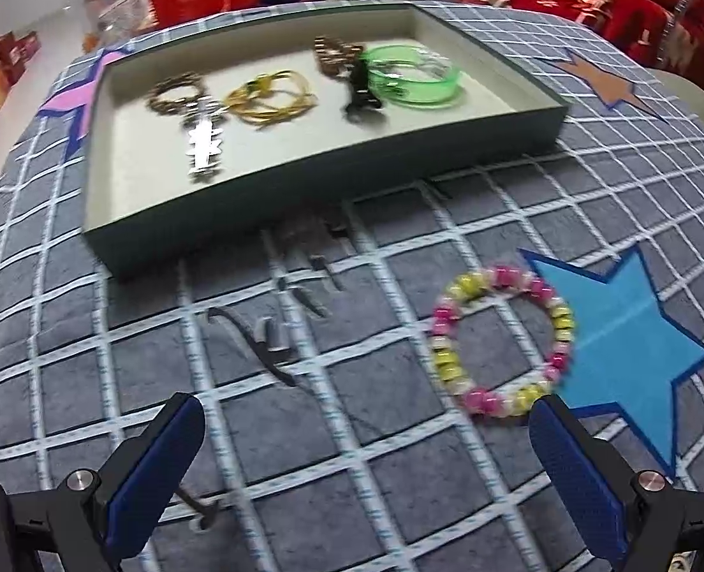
Depth reading at the worktop at (x=363, y=486)? [meters]
0.123 m
What's the distance from my viewpoint to the spot at (x=336, y=101)? [meters]
0.245 m
Depth to the spot at (x=644, y=201), please. [meters]
0.215 m
In three-dimensional space, how far apart are the worktop at (x=363, y=486) and the spot at (x=644, y=201)? [meters]
0.255 m
does the camera sit more than 0.2 m from the spot at (x=54, y=413)
no
From where this photo was taken, how far away is the spot at (x=244, y=394)? [meters]
0.139 m
Let me know the depth of the spot at (x=496, y=303). [meters]
0.166 m
How much distance separates the camera from the spot at (x=254, y=449)? [meters]
0.129 m
